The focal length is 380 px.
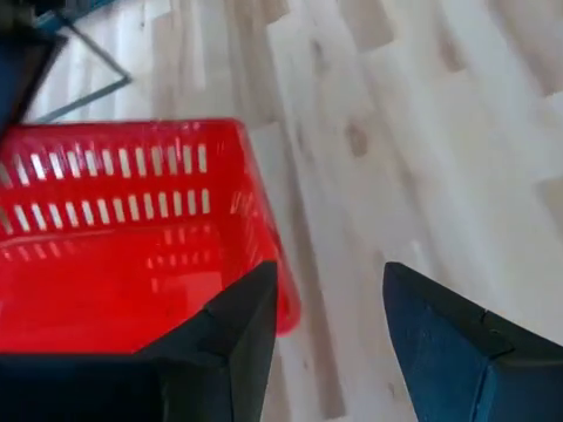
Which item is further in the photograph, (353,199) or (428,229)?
(353,199)

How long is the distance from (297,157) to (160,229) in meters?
0.145

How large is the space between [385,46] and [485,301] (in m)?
0.269

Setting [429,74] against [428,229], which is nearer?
[428,229]

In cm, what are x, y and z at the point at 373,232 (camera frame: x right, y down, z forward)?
(7.8, 1.8, 31.9)

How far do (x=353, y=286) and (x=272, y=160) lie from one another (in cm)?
15.4

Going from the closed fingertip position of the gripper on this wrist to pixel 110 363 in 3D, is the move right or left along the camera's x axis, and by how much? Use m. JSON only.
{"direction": "left", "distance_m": 0.032}

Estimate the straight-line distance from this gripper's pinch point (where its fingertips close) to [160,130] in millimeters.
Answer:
225

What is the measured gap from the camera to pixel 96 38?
59.9 cm

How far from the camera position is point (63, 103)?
0.564m

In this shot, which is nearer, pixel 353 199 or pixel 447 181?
pixel 447 181

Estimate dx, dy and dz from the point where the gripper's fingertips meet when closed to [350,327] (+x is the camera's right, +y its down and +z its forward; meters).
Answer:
(0.038, 0.073, 0.190)

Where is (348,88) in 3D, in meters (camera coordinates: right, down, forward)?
(0.069, -0.125, 0.385)

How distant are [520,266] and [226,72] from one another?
37.2 cm

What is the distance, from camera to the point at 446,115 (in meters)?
0.334

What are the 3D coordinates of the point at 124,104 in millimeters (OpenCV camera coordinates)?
(-205, -139, 511)

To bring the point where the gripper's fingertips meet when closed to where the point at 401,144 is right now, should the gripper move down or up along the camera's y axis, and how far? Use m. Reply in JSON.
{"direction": "up", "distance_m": 0.080}

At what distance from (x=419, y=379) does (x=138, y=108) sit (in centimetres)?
49.7

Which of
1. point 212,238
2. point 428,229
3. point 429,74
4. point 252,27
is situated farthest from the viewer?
point 252,27

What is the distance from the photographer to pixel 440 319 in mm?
71

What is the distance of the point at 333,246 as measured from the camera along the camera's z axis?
0.328m

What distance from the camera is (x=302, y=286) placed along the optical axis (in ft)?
1.069

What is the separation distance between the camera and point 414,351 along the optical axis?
83 mm

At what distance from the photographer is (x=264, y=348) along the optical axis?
8.2 centimetres

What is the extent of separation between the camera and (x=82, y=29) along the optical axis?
0.625m

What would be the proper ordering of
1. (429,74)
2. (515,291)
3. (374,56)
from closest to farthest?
(515,291) < (429,74) < (374,56)

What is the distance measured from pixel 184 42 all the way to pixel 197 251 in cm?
32.7
